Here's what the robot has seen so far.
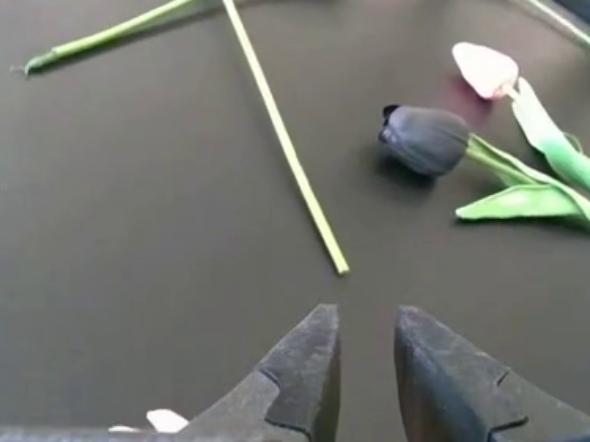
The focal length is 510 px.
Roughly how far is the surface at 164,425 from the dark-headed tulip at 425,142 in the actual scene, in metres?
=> 0.174
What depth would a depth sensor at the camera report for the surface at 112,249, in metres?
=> 0.186
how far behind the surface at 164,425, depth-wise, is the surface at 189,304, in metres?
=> 0.030
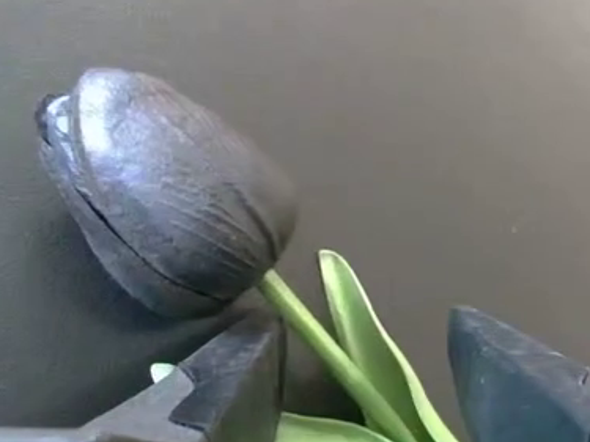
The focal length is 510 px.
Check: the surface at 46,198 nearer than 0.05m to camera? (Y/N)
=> N
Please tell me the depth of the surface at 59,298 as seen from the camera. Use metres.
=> 0.087
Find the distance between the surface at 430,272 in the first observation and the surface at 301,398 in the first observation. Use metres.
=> 0.172
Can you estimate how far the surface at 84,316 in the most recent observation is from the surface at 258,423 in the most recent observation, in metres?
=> 0.035
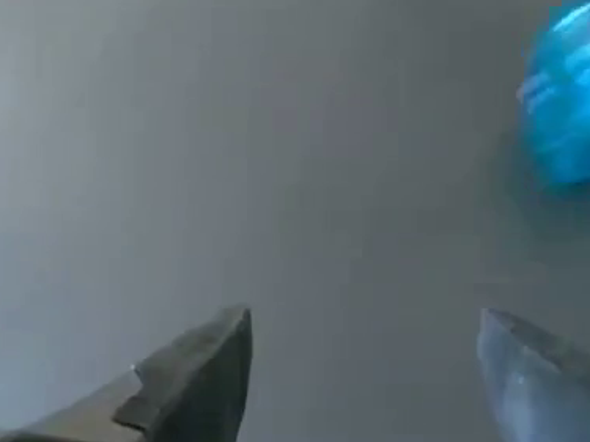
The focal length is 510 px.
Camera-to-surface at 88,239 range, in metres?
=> 0.323
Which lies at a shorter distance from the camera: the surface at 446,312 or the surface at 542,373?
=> surface at 542,373
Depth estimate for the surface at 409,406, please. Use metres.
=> 0.258
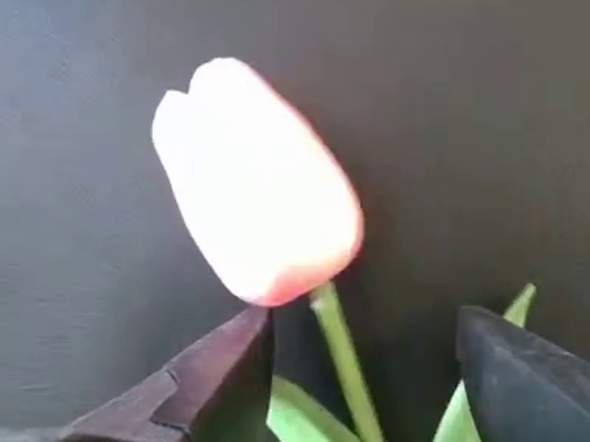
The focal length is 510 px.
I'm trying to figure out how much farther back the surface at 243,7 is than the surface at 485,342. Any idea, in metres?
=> 0.037
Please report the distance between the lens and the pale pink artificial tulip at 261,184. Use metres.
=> 0.093
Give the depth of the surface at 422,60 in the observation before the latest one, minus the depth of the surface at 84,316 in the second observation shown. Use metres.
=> 0.242
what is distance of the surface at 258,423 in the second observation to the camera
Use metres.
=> 0.077
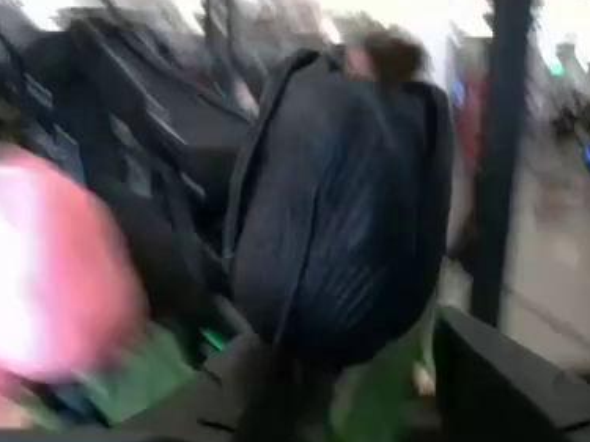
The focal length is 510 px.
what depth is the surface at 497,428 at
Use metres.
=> 0.072
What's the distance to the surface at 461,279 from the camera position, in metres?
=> 0.501
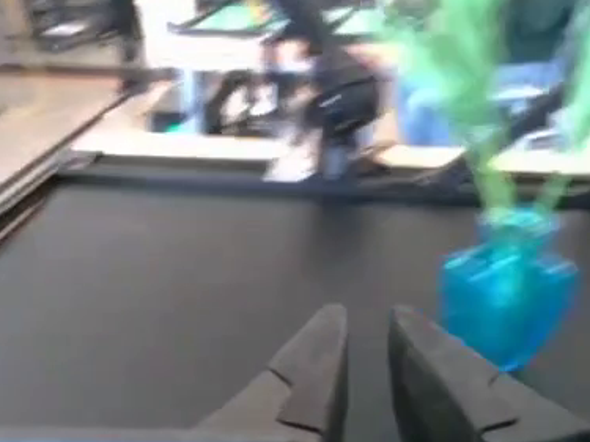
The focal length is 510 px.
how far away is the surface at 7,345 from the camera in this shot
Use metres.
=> 0.420
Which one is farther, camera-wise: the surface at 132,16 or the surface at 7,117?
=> surface at 132,16
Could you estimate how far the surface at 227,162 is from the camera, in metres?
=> 0.720
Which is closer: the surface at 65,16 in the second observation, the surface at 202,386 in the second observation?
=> surface at 202,386 in the second observation
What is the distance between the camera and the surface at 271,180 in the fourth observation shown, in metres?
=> 0.094
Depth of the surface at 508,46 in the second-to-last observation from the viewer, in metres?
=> 0.443
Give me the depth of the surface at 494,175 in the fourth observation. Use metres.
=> 0.115
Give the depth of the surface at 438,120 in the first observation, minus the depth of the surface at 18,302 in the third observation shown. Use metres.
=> -0.063
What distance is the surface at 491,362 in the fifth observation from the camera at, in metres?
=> 0.075
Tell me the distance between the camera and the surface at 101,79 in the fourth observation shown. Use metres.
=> 0.129
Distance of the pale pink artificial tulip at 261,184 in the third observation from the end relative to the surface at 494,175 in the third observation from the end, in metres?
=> 0.057
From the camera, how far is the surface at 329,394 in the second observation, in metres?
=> 0.107
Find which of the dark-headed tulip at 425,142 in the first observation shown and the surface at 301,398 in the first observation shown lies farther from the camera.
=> dark-headed tulip at 425,142 in the first observation shown
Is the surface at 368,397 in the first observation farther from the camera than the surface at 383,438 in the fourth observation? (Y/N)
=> Y
